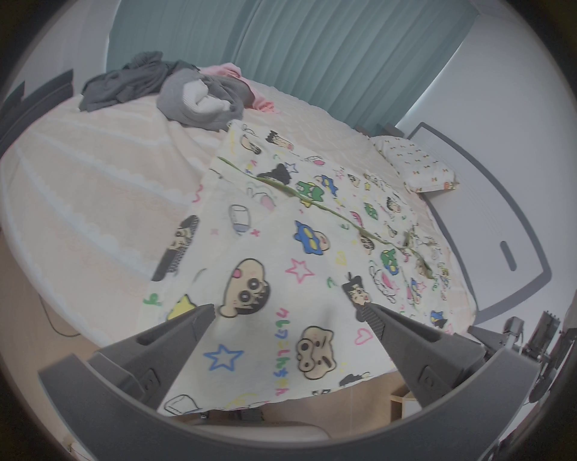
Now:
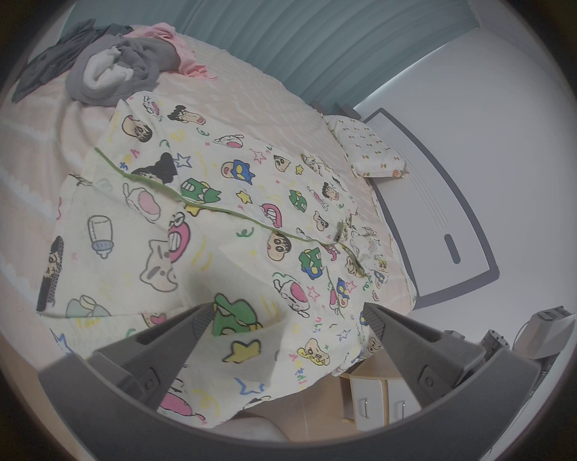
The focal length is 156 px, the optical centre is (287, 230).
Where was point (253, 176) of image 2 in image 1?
[337, 189]
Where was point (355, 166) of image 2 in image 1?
[407, 183]
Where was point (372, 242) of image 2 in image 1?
[434, 250]
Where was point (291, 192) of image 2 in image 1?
[365, 204]
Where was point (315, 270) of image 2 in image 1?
[393, 268]
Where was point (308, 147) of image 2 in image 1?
[367, 167]
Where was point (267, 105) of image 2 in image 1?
[325, 133]
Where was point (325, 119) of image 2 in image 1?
[371, 141]
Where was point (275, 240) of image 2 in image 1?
[361, 240]
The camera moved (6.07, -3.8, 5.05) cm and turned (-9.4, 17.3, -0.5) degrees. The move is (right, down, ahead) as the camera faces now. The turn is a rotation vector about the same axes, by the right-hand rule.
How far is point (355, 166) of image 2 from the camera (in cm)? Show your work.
Match in image 1: (407, 183)
Lens distortion: too large to triangulate
Estimated depth: about 75.2 cm
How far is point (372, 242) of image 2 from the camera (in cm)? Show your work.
Match in image 1: (434, 250)
Lens distortion: too large to triangulate
Estimated depth: about 40.5 cm
